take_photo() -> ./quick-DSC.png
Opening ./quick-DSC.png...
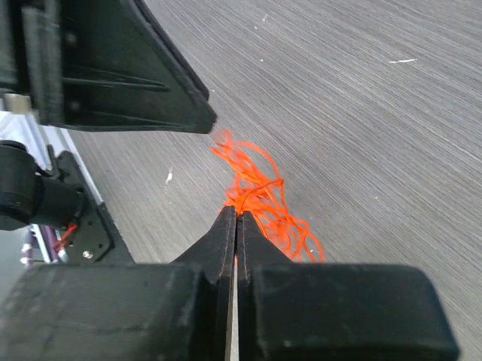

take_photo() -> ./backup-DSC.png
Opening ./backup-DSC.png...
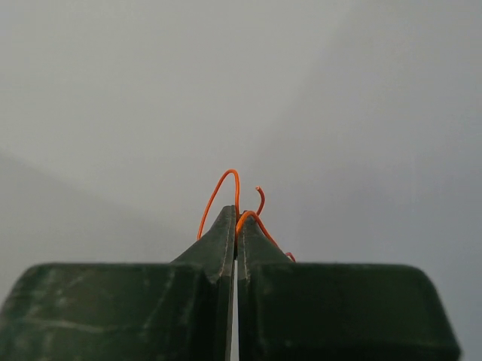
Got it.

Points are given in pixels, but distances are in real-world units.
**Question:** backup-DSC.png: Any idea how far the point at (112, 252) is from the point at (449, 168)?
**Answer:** 50.9 cm

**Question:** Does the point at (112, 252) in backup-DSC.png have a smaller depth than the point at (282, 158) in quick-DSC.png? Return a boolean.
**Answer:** False

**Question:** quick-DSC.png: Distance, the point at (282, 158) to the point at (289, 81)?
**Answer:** 9.5 cm

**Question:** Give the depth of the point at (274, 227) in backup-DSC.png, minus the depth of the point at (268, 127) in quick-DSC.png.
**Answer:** 9.0 cm

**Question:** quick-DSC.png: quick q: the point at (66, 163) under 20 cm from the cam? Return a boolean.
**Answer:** False

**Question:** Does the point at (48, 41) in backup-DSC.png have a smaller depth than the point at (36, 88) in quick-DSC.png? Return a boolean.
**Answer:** False

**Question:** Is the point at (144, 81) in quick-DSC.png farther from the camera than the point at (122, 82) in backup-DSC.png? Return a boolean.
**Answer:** False

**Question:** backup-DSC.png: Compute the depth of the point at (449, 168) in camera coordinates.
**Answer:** 35.3 cm

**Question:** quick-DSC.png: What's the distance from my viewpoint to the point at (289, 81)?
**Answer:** 34.3 cm

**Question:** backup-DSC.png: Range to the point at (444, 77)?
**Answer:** 31.1 cm

